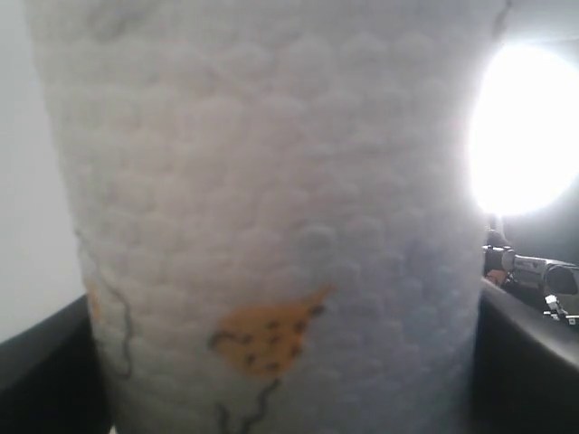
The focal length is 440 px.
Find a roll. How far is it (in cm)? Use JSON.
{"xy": [271, 181], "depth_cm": 5.8}
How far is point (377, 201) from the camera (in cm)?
6.1
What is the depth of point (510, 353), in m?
0.075
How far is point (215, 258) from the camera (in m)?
0.061
